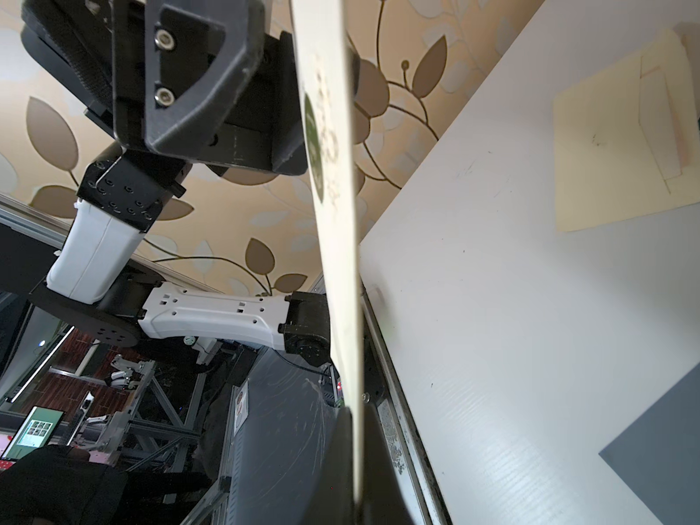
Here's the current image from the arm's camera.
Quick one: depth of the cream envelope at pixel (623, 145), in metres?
About 0.304 metres.
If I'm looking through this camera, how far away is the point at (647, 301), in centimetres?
About 24.0 centimetres.
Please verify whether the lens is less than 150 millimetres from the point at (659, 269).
Nope.
